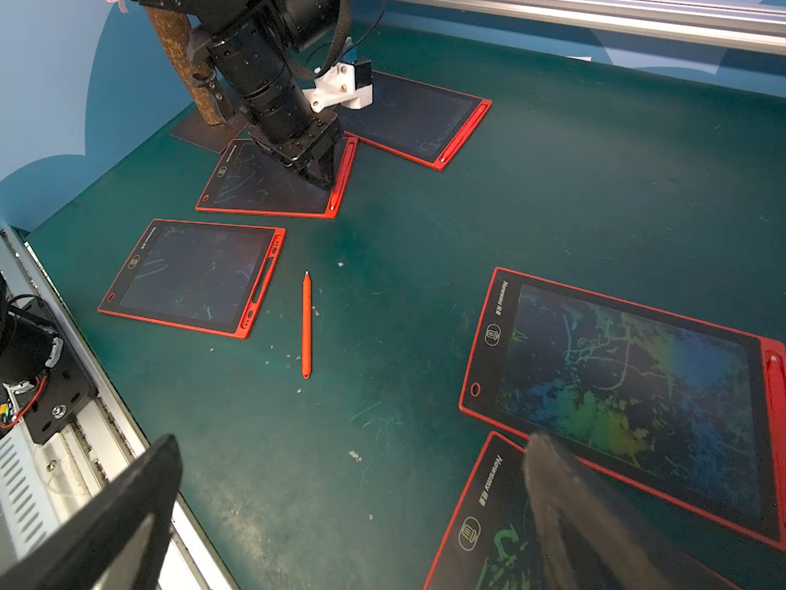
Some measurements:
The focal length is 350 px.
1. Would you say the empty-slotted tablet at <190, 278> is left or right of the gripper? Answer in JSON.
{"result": "left"}
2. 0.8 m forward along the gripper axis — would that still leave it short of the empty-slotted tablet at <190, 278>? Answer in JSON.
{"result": false}
